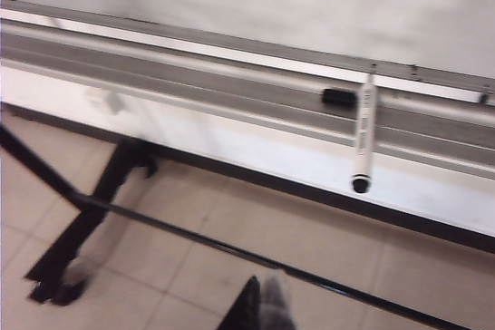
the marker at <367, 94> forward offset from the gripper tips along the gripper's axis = 28 cm
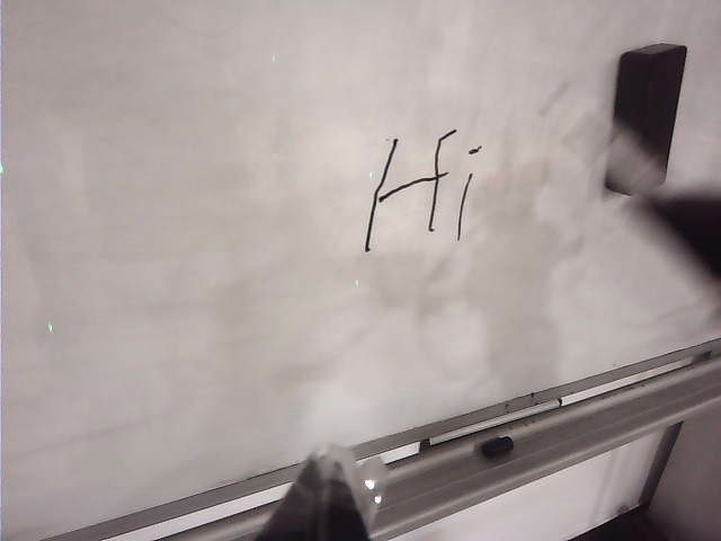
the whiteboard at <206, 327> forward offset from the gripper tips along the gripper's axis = 15 cm
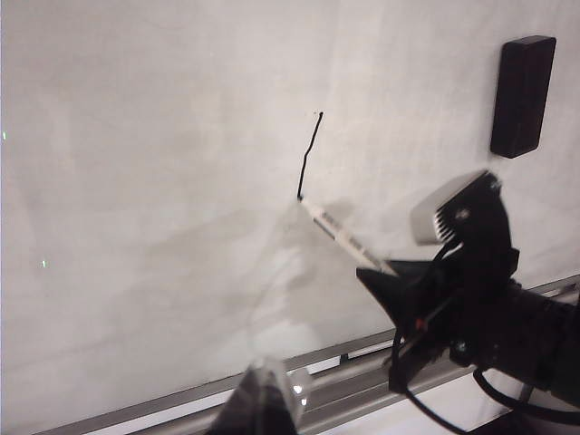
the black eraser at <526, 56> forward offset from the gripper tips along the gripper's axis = 30 cm
